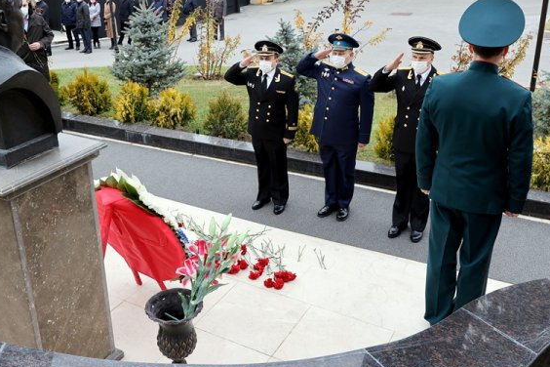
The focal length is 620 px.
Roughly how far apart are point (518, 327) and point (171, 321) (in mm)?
1863

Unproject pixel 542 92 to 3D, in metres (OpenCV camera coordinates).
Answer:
(3.37, -1.16, 8.03)

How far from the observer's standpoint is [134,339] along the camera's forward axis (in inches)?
174

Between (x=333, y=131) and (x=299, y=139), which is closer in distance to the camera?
(x=333, y=131)

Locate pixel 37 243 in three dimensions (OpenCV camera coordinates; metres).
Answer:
(-1.31, 0.33, 3.40)

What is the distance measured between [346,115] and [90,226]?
9.62 feet

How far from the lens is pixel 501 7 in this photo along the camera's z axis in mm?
3543

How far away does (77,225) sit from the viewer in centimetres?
368

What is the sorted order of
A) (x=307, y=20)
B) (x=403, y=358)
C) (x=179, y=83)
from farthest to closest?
(x=307, y=20), (x=179, y=83), (x=403, y=358)

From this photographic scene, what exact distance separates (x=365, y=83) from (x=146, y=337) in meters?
2.98

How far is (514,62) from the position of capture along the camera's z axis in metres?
8.82

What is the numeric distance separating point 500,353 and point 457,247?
98cm

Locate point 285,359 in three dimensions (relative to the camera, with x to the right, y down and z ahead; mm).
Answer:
(64, 1173, 4250)

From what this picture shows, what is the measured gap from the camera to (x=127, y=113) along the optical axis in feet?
29.1

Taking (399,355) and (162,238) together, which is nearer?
(399,355)

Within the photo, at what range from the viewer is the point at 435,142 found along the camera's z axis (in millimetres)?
4022

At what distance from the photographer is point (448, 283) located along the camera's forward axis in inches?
164

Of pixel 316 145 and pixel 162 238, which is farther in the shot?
pixel 316 145

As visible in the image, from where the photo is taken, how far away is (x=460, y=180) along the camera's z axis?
380 cm

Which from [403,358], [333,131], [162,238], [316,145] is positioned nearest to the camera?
[403,358]

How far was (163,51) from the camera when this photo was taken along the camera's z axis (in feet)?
32.5

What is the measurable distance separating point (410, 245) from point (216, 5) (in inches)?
474

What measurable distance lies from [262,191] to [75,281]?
10.0ft
